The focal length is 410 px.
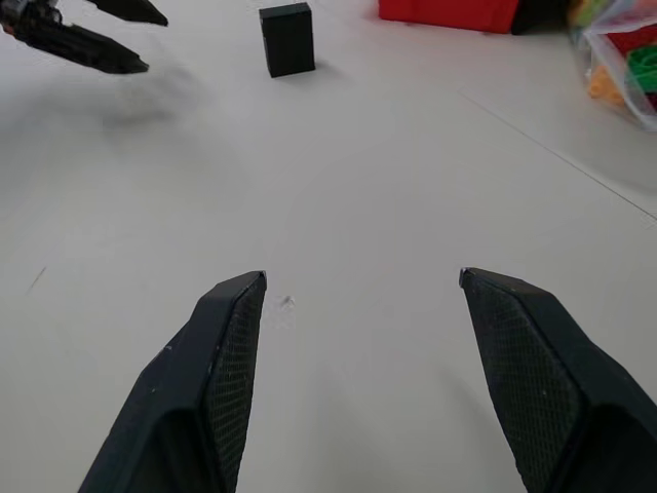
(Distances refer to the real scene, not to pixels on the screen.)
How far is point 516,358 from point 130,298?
0.699ft

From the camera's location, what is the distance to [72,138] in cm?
33.0

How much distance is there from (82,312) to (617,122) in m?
0.402

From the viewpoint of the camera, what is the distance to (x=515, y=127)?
0.321m

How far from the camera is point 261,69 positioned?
394 mm

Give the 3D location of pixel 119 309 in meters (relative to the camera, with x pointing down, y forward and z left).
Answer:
(0.035, 0.225, 0.114)

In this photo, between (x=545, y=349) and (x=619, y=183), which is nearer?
(x=545, y=349)

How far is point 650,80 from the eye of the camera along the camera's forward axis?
29.8 centimetres

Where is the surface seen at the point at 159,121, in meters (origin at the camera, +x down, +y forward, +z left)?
(-0.105, 0.341, 0.138)

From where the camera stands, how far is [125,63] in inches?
13.76

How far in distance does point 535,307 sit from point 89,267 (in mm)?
249

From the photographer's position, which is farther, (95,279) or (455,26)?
(455,26)

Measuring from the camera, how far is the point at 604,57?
1.065 ft

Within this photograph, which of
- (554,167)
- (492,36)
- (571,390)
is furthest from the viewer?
(492,36)

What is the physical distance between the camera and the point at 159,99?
364 mm

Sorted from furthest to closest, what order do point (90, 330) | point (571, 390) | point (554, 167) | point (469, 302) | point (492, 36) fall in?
point (492, 36)
point (554, 167)
point (90, 330)
point (469, 302)
point (571, 390)

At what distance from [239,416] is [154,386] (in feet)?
0.064

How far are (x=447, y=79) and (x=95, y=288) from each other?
0.337 meters

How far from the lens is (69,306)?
22.8cm

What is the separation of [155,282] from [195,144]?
0.434 ft

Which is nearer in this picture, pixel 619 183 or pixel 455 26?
pixel 619 183

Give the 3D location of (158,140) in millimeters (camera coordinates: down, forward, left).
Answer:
(-85, 324, 132)

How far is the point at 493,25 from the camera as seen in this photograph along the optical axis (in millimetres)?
425
